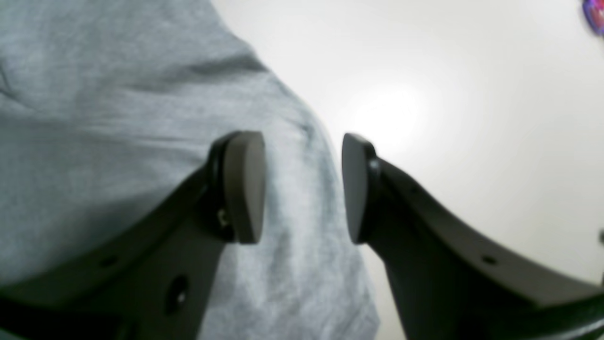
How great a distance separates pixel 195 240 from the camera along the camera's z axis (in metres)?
0.077

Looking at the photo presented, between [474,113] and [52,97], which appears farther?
[474,113]

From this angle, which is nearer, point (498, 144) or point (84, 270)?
point (84, 270)

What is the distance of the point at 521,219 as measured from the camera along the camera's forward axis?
0.251 m

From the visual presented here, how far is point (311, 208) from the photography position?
200mm

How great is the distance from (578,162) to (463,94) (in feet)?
0.526

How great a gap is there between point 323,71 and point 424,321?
187 millimetres

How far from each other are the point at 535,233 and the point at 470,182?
93 mm

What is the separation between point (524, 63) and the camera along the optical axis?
264 millimetres

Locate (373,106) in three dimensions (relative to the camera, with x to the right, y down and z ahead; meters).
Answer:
(0.060, -0.054, 0.219)

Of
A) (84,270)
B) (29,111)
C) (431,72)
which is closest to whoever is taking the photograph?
(84,270)

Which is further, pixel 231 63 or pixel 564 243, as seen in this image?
pixel 564 243

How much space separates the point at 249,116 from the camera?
193 mm

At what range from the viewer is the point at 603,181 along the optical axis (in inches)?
11.02

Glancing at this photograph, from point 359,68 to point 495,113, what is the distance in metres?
0.146

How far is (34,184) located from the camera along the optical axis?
0.521ft

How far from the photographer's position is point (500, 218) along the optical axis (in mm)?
245

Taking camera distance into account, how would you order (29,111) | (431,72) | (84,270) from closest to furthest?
(84,270) < (29,111) < (431,72)

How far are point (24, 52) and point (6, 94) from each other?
0.029 m

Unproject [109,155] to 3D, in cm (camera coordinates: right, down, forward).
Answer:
(-12.8, -1.0, 17.0)

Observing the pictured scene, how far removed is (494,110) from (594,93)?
15.1 centimetres

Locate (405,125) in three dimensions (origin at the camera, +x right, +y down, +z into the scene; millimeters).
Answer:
(89, -39, 225)

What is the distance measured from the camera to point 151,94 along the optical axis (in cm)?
17.8
